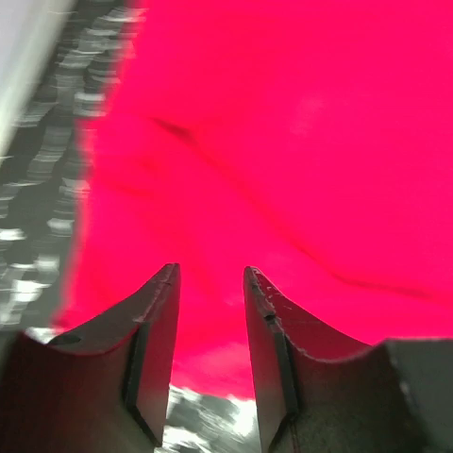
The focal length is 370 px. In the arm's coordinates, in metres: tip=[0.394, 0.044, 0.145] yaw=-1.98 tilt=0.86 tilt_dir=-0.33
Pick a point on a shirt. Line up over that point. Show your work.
Shirt: at (318, 142)
Where the gripper would land: (228, 254)
Gap right in the image ≈ 0.065 m
Gap up in the image ≈ 0.085 m
Image right, in the arm's axes = (cos(yaw), sin(yaw)) = (cos(-1.98), sin(-1.98)) = (-0.398, -0.917)
Image up, in the arm's axes = (-sin(yaw), cos(yaw)) = (0.917, -0.398)
Move = gap right · image right + gap up · image up = 0.065 · (-0.398, -0.917) + 0.085 · (0.917, -0.398) = (0.052, -0.093) m
Target = tip + move = (0.394, 0.044) + (0.052, -0.093) = (0.446, -0.049) m
Distance to move = √(0.052² + (-0.093)²) = 0.107 m
Lined up already (within 0.02 m)? 0.107 ≥ 0.02, so no
